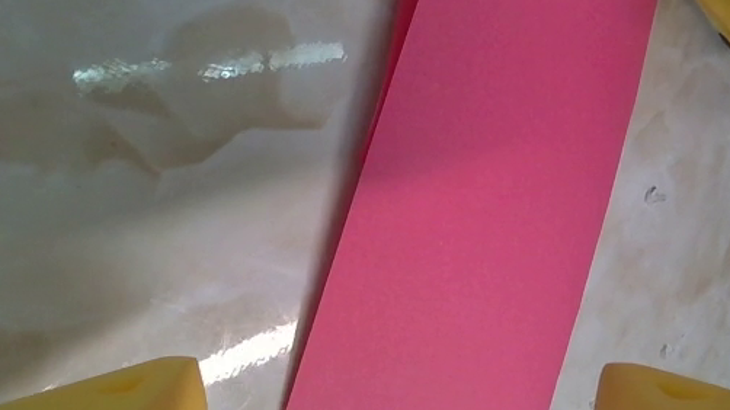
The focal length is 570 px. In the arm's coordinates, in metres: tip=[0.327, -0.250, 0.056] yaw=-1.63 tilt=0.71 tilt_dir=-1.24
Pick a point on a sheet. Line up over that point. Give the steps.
Sheet: pixel (500, 189)
Where the gripper would land: (284, 304)
Error right in the image ~ 0.065 m
Error up in the image ~ 0.018 m
Image right, in the arm's axes = (cos(yaw), sin(yaw)) = (cos(-1.63), sin(-1.63)) = (-0.059, -0.998)
Image up, in the arm's axes = (-sin(yaw), cos(yaw)) = (0.998, -0.059)
Move = error right * image right + error up * image up = 0.065 * (-0.059, -0.998) + 0.018 * (0.998, -0.059) = (0.014, -0.066) m
Target = tip + move = (0.327, -0.250) + (0.014, -0.066) = (0.341, -0.316) m
Length of the move = sqrt(0.014**2 + (-0.066)**2) = 0.067 m
Already lined up (within 0.02 m)? 0.067 >= 0.02, so no
